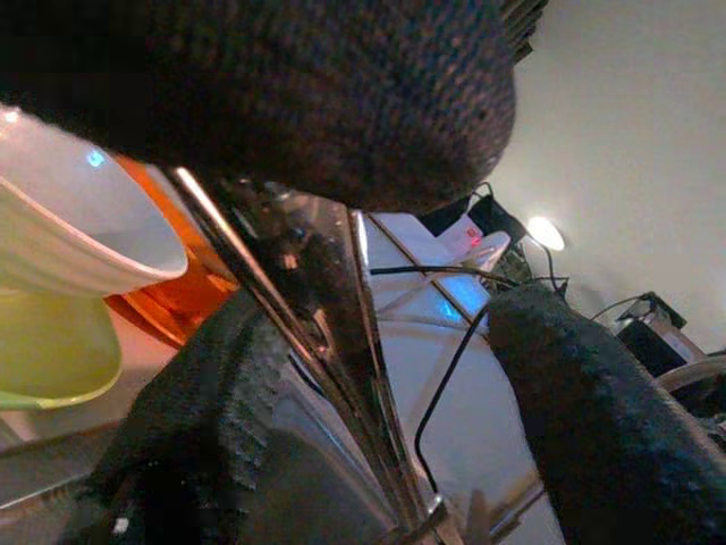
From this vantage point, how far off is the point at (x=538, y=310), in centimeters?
Around 8.9 centimeters.

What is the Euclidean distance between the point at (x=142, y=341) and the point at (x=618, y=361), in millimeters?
Around 299 millimeters.

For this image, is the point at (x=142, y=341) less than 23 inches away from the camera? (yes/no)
yes

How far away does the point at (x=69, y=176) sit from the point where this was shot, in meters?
About 0.248 meters from the camera.

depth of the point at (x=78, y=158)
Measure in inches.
About 10.1 inches.

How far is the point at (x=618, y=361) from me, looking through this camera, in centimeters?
Depth: 6.9 centimeters.

